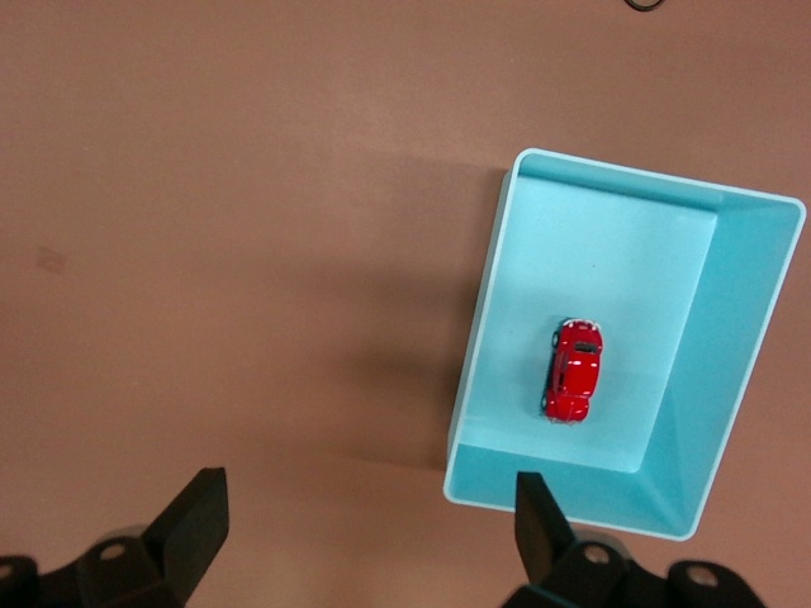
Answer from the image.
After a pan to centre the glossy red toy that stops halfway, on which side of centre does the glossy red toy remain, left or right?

Right.

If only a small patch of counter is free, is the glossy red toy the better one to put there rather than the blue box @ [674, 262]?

Yes.

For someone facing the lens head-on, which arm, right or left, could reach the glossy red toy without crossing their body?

Left.

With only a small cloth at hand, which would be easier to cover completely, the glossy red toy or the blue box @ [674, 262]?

The glossy red toy.

